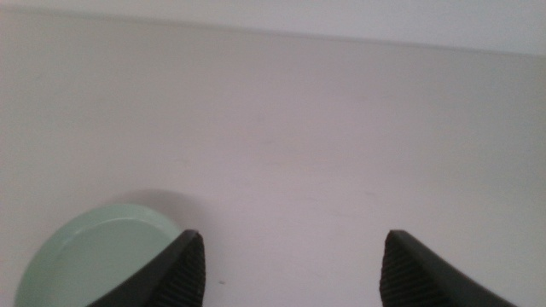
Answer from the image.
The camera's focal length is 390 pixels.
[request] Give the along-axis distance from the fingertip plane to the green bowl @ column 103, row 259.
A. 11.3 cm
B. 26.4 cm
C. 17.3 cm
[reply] B
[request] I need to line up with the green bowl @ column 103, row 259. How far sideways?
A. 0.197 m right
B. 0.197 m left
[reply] B
